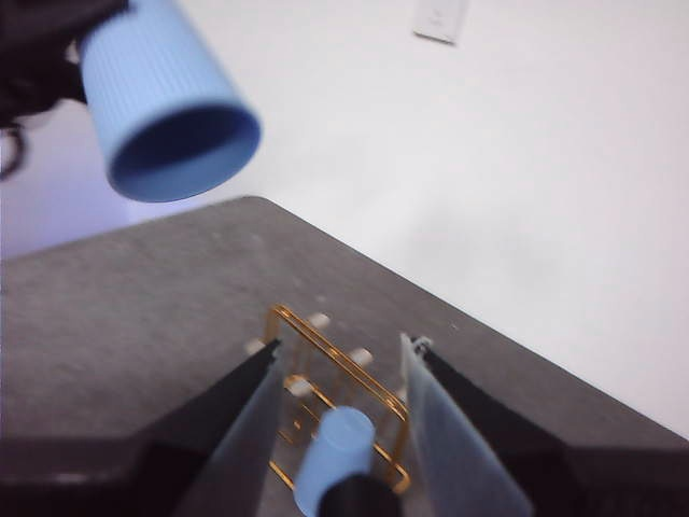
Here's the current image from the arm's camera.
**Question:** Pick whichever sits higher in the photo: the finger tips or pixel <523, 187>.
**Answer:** pixel <523, 187>

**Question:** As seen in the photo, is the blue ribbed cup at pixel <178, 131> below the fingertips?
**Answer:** no

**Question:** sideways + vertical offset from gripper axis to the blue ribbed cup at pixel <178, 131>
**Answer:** left 9.4 centimeters; up 4.0 centimeters

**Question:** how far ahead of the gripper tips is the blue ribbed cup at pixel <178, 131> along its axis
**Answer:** roughly 16.3 centimeters

